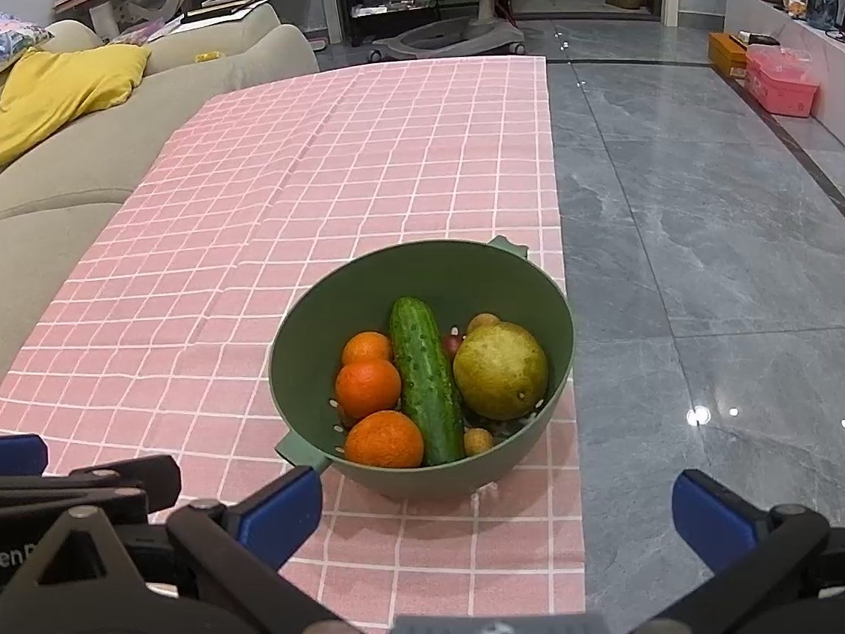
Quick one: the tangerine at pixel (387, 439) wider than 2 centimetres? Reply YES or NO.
YES.

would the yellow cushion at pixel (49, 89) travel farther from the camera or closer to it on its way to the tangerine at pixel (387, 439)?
closer

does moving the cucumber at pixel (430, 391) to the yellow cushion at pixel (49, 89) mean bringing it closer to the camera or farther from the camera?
farther

